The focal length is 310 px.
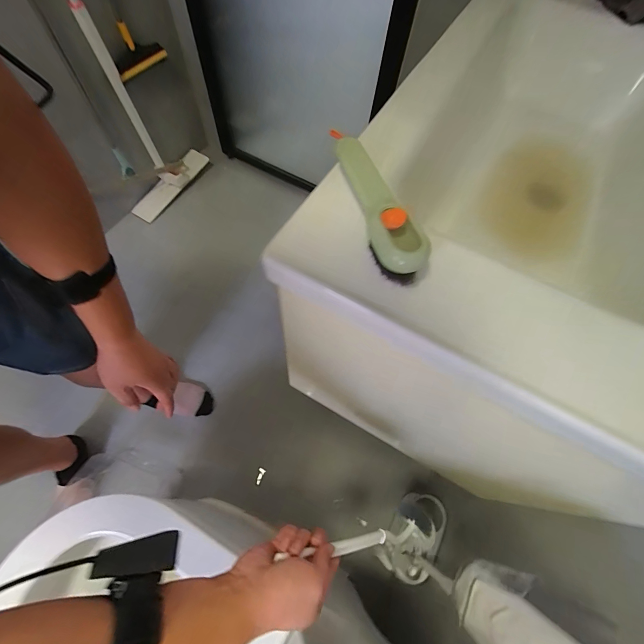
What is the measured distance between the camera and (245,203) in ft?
4.832

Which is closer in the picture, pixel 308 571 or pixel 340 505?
pixel 308 571

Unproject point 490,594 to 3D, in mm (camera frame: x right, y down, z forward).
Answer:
(197, 318, 358)

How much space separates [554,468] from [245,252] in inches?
51.88

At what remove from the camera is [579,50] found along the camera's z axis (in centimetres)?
58.1

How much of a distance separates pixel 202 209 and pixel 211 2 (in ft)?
2.455

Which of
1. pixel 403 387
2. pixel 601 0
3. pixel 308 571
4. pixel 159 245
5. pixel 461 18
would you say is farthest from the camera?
pixel 159 245

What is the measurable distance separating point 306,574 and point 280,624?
47 millimetres

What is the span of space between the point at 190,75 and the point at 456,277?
1.536m

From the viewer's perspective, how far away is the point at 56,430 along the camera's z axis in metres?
0.929

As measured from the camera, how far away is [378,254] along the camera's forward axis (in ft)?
0.877

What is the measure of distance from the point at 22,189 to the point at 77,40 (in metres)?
1.017

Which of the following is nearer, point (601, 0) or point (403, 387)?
point (403, 387)

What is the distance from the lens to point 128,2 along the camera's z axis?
107.3 centimetres

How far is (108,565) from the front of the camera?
273mm

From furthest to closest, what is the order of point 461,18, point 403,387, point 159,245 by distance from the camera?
point 159,245 > point 461,18 > point 403,387

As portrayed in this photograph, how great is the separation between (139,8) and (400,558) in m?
1.927

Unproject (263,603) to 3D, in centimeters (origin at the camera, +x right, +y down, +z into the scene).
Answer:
(-5.8, 28.2, 30.7)

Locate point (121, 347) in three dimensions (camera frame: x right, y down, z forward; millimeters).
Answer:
(-288, 36, 440)

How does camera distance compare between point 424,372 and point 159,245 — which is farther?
point 159,245

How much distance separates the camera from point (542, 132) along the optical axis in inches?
29.49

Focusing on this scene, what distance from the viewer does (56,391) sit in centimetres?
92.1

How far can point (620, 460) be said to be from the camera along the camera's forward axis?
25.3cm
